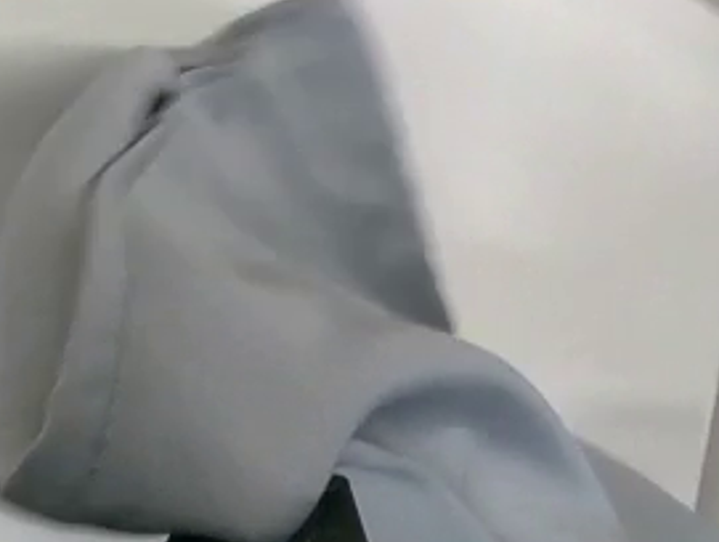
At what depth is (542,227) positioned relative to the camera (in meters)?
0.638

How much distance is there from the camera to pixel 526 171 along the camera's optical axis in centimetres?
61.7

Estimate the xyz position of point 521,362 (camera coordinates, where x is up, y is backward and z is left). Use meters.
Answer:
(-0.056, -0.636, -0.098)

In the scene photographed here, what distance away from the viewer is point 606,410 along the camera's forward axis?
0.718 m

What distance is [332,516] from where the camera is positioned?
118 mm

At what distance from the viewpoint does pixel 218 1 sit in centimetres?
44.3

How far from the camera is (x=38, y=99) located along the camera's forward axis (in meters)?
0.382

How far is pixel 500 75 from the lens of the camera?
23.27 inches

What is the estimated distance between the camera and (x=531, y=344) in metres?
0.642

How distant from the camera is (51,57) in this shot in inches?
15.19
